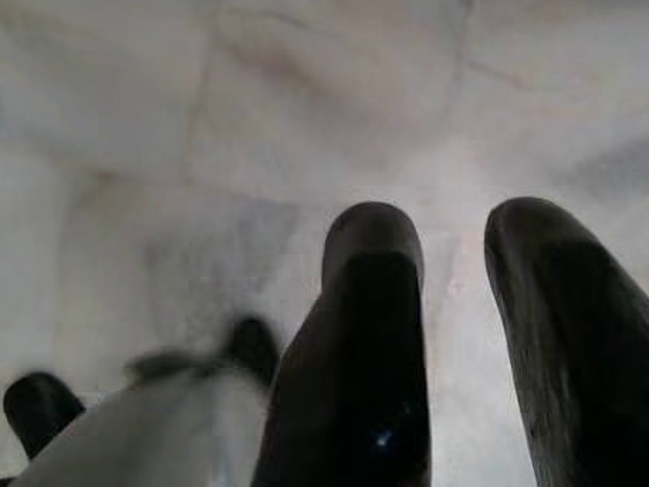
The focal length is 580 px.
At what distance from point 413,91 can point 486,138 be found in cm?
9.6

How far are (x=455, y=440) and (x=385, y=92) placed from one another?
1.286 feet

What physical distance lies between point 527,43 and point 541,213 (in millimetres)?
603

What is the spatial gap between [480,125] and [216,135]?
0.292 m

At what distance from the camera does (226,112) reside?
24.81 inches

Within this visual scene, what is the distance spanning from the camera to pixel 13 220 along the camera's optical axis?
64.6 centimetres

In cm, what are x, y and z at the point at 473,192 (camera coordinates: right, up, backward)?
(16.6, 5.7, -62.9)

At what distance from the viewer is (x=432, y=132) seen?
626mm

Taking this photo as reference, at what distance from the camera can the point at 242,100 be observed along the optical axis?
0.628 m

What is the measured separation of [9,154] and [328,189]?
1.133ft

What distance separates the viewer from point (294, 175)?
2.076 feet

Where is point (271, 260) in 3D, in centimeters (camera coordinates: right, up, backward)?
(-5.6, -1.8, -63.9)

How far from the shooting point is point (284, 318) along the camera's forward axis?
0.642 meters

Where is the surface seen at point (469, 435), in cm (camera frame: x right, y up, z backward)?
(16.1, -21.1, -64.1)

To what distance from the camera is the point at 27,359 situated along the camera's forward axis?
653 mm

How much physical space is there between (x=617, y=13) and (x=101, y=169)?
60.0cm

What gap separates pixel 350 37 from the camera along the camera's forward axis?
0.619 meters

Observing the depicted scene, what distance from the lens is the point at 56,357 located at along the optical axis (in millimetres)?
652
